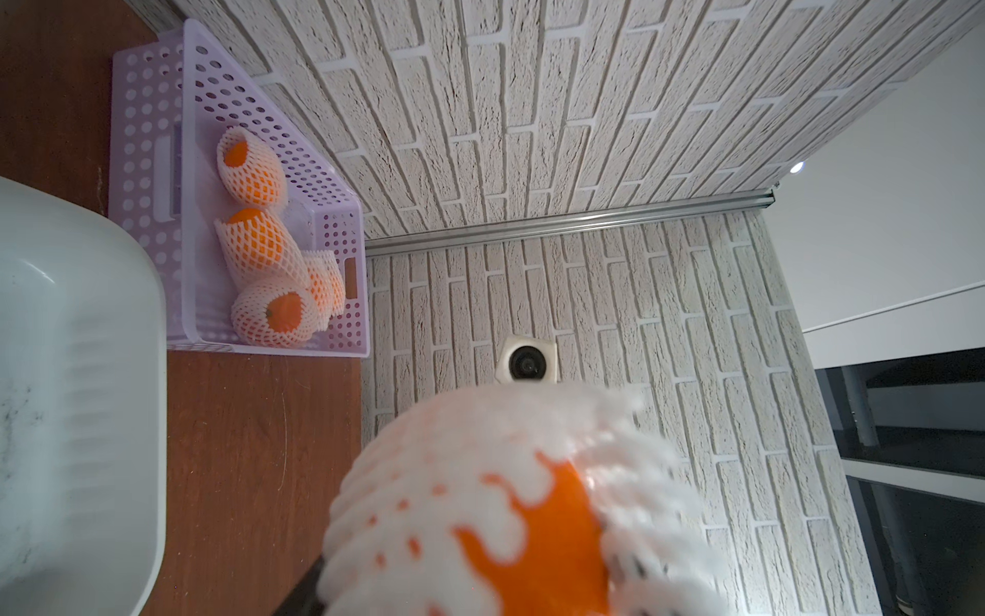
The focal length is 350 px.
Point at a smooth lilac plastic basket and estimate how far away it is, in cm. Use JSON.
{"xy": [186, 93], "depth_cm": 27.1}
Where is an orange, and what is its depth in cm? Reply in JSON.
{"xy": [555, 582], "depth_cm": 6.1}
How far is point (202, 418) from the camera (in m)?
0.343
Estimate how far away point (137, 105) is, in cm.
28.1
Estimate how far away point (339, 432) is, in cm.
60.3
